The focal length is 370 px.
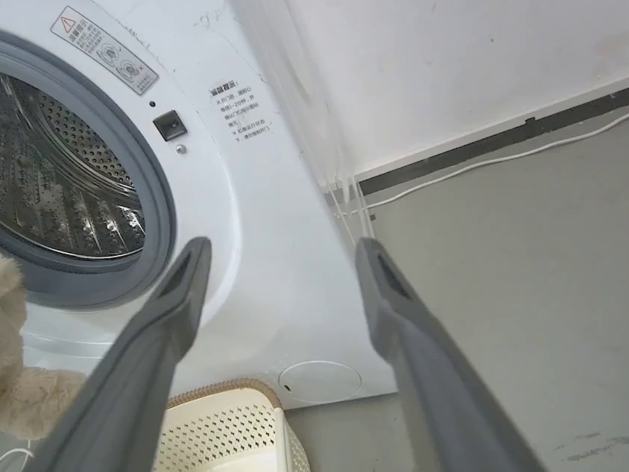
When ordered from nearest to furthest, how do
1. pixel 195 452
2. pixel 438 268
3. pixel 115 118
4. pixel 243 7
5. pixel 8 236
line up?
pixel 243 7 < pixel 115 118 < pixel 8 236 < pixel 195 452 < pixel 438 268

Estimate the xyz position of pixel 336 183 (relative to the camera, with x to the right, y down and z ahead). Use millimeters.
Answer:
(25, -65, 455)

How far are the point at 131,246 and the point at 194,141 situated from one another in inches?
10.50

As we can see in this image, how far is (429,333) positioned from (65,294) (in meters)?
0.51

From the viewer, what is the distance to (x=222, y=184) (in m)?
0.34

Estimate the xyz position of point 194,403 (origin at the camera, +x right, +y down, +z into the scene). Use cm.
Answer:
(-17.0, 23.8, 50.3)

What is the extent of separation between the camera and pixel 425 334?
8.0 cm

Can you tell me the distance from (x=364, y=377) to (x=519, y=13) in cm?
72.7

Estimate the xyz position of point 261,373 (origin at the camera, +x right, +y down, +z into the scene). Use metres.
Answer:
(-0.074, 0.191, 0.503)

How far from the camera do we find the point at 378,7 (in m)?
0.70

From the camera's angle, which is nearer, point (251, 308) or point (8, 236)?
point (251, 308)

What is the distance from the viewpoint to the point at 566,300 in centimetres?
58.3

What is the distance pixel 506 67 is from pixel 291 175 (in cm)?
68.9

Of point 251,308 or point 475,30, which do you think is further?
point 475,30

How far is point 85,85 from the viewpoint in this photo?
10.96 inches

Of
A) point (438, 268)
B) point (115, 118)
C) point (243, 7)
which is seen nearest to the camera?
point (243, 7)

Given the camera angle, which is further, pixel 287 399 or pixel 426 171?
pixel 426 171

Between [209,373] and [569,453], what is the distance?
450 millimetres

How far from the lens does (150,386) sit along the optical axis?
2.53 inches

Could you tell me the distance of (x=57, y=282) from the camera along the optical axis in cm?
45.8

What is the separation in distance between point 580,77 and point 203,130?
845mm

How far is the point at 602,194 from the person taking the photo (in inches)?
27.35

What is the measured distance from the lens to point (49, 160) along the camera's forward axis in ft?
1.47
